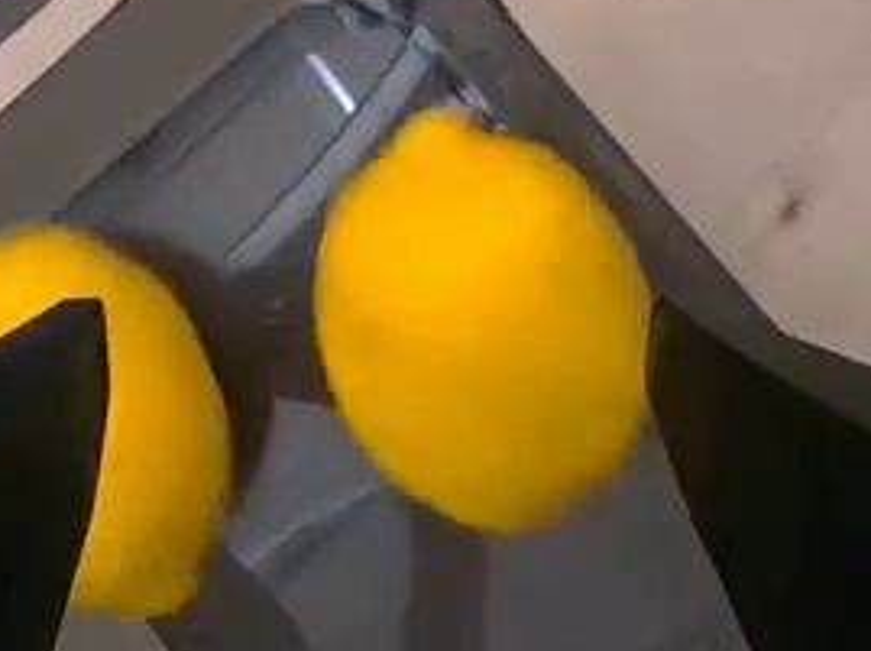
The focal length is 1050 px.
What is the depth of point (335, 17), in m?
0.215
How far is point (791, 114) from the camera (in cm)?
20.1
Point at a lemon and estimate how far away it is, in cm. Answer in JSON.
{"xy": [480, 289], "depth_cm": 15.1}
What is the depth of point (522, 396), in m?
0.151
